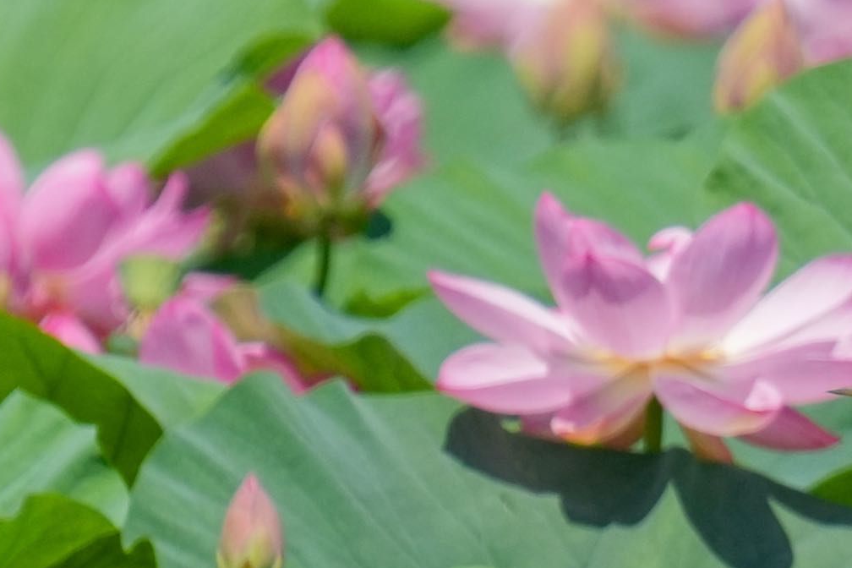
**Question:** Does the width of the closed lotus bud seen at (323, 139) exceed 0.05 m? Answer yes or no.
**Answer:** Yes

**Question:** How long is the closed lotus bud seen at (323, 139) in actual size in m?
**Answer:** 0.12

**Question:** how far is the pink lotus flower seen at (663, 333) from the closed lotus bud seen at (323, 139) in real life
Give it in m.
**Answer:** 0.36

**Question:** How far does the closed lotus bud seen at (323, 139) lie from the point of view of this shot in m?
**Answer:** 1.96

